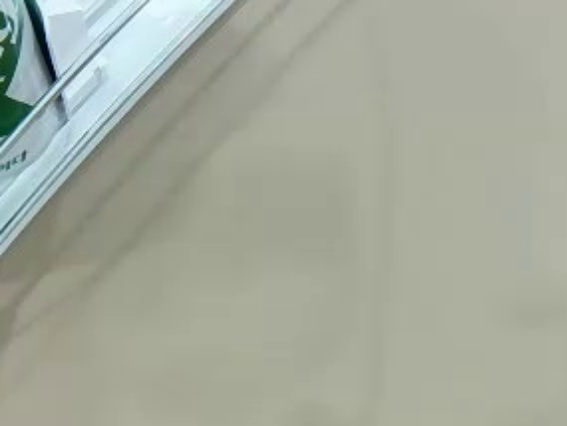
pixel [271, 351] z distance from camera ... 266mm
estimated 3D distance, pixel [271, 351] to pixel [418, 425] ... 64mm
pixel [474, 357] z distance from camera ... 276mm
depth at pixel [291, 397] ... 262mm
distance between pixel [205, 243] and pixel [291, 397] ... 66mm
